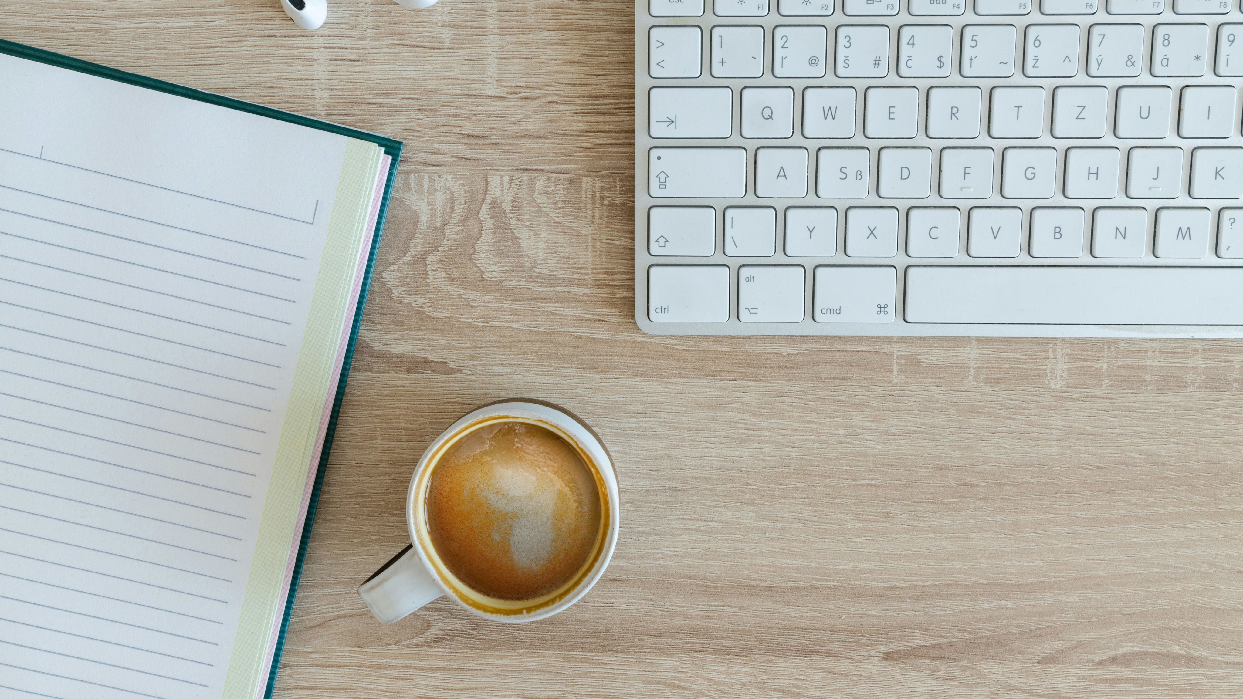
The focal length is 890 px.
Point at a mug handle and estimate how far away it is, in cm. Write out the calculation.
Location: (399, 587)
Endpoints: (368, 608), (426, 568)
Span in pixels = sqrt((426 - 368)**2 + (608 - 568)**2) = 70 px
Physical span ~ 2.1 cm
Depth = focal length * physical span / span in pixels = 890 * 2.1 / 70 = 26.7 cm
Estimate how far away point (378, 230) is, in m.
0.276
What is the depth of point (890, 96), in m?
0.258
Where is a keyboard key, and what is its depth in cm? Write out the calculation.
Location: (697, 172)
Endpoints: (648, 172), (746, 173)
Span in pixels = sqrt((746 - 648)**2 + (173 - 172)**2) = 98 px
Physical span ~ 2.9 cm
Depth = focal length * physical span / span in pixels = 890 * 2.9 / 98 = 26.3 cm
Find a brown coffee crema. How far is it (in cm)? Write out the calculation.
Location: (513, 510)
Endpoints: (464, 435), (563, 585)
Span in pixels = sqrt((563 - 464)**2 + (585 - 435)**2) = 180 px
Physical span ~ 5.4 cm
Depth = focal length * physical span / span in pixels = 890 * 5.4 / 180 = 26.7 cm
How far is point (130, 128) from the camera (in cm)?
27.2
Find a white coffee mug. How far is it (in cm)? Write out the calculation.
Location: (423, 556)
Endpoints: (376, 616), (599, 439)
Span in pixels = sqrt((599 - 376)**2 + (616 - 439)**2) = 285 px
Physical span ~ 8.3 cm
Depth = focal length * physical span / span in pixels = 890 * 8.3 / 285 = 25.9 cm
